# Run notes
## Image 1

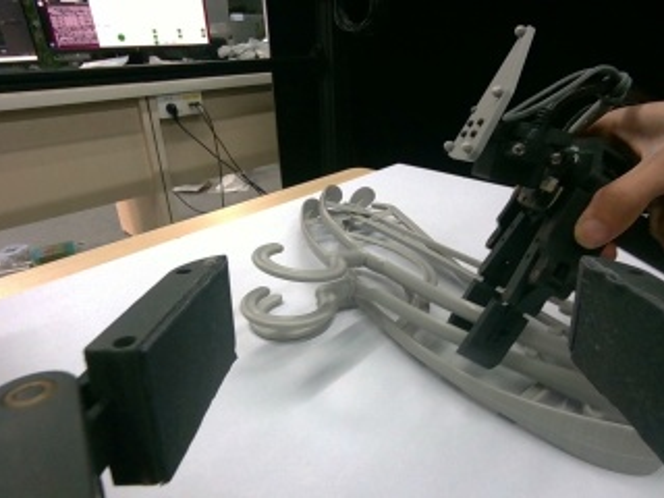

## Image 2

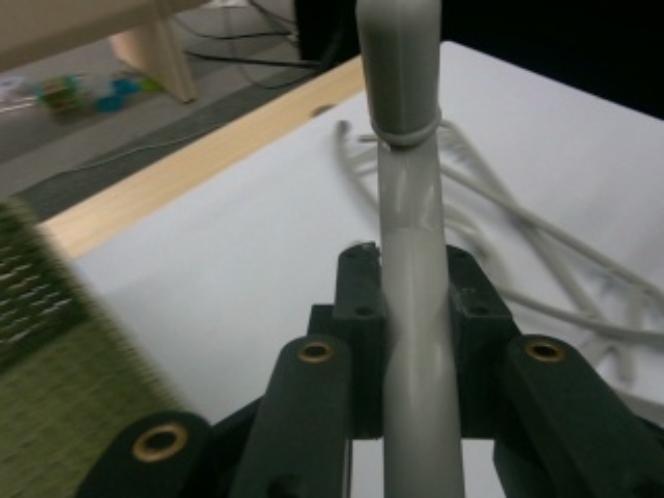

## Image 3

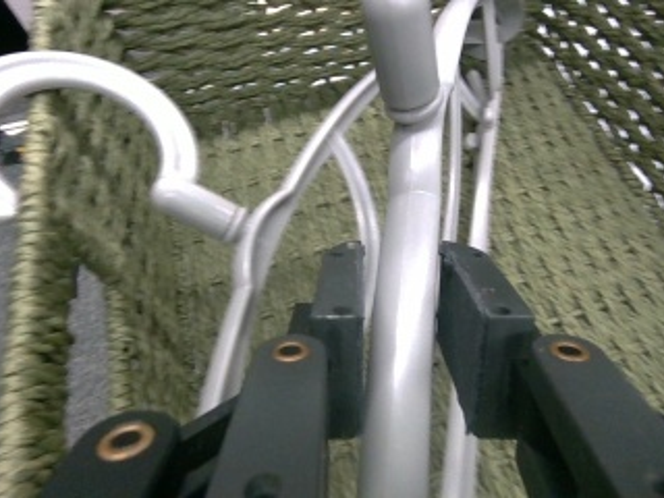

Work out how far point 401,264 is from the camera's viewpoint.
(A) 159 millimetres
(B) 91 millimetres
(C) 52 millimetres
(B) 91 millimetres
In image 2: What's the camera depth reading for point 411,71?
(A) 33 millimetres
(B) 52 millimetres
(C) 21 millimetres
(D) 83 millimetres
(D) 83 millimetres
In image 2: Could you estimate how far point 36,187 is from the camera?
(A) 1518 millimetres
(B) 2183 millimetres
(A) 1518 millimetres
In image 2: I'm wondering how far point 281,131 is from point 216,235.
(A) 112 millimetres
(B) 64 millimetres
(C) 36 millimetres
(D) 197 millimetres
(D) 197 millimetres
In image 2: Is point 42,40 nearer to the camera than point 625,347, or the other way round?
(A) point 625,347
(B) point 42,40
(A) point 625,347
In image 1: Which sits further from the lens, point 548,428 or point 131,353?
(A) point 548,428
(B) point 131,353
(A) point 548,428
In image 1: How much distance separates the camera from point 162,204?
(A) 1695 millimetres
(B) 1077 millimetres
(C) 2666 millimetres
(A) 1695 millimetres
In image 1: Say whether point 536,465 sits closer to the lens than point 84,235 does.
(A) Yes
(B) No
(A) Yes
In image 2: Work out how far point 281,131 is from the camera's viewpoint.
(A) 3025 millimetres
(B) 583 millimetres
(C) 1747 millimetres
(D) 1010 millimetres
(B) 583 millimetres
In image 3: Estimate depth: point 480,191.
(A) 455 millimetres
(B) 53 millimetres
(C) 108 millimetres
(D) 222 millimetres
(D) 222 millimetres
